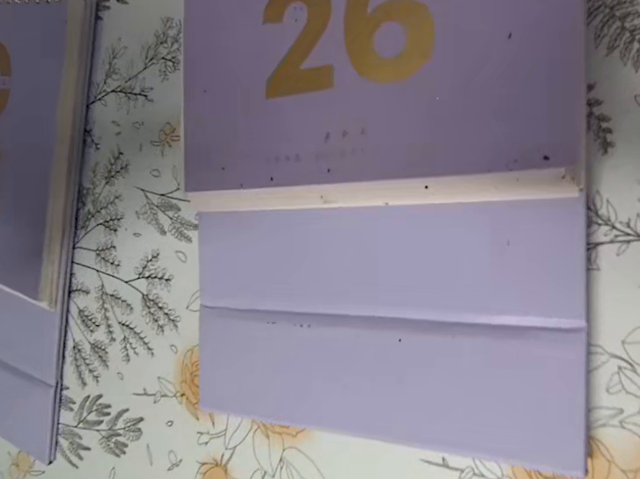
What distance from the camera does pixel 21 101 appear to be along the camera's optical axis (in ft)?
1.021

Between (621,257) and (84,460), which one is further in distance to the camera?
(84,460)

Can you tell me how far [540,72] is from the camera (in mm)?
167

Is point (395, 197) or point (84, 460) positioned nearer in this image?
point (395, 197)

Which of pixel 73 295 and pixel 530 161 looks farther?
pixel 73 295

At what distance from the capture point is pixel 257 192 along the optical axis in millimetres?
235

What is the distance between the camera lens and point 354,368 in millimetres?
206

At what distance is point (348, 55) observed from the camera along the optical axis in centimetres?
21.0

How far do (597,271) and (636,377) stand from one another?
0.096 ft

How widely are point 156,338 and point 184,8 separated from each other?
0.132m

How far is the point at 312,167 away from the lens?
8.62 inches

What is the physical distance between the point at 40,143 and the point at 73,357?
0.314ft

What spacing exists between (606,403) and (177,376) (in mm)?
176

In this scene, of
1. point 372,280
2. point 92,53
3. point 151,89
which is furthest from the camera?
point 92,53

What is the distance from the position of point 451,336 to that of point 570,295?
0.040 meters

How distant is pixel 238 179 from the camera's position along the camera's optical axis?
0.241 meters

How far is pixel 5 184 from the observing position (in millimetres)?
319

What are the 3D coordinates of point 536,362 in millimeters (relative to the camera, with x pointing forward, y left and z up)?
(167, -65, -34)

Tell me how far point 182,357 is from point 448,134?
14.5 centimetres

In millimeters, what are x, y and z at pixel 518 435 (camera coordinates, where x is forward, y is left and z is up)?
(170, -61, -55)

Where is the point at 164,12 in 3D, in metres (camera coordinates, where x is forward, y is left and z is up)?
(0.270, 0.064, 0.091)

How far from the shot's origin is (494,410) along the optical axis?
17.5 centimetres

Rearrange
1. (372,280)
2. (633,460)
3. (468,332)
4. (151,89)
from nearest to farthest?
1. (633,460)
2. (468,332)
3. (372,280)
4. (151,89)
